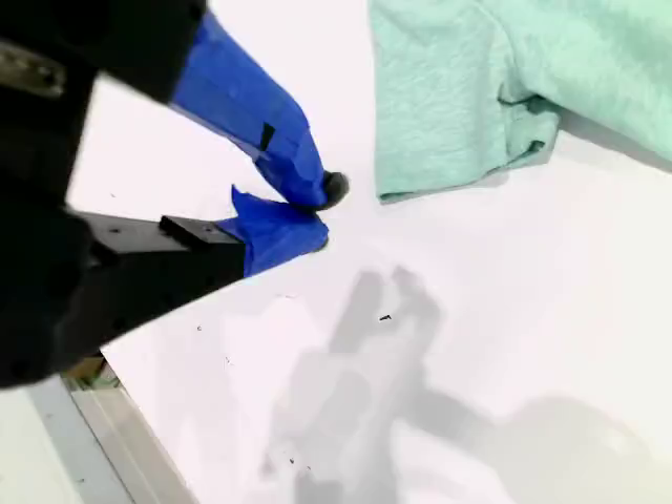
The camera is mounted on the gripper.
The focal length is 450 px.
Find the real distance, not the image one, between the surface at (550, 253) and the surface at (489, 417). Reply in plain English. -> The 3D distance between the surface at (550, 253) and the surface at (489, 417) comes to 62 millimeters.
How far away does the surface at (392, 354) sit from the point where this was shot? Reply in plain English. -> Seen from the camera, the surface at (392, 354) lies at a depth of 175 millimeters.
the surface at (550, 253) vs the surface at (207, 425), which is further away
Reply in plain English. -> For the surface at (550, 253) versus the surface at (207, 425), the deeper object is the surface at (207, 425).
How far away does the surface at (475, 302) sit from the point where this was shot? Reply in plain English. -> The depth of the surface at (475, 302) is 160 millimeters.
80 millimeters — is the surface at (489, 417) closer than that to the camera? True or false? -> false
